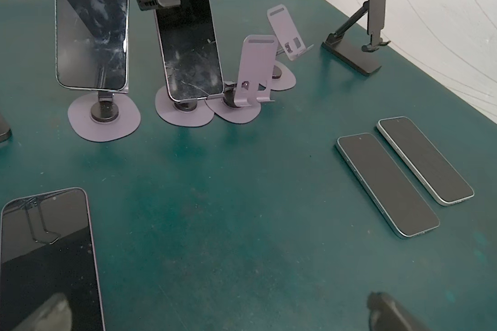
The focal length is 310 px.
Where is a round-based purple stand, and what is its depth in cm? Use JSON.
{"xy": [197, 117], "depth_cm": 42.0}
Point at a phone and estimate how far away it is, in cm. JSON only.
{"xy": [46, 236], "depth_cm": 27.3}
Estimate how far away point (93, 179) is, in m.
0.33
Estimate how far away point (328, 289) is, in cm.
30.4
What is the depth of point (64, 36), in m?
0.31
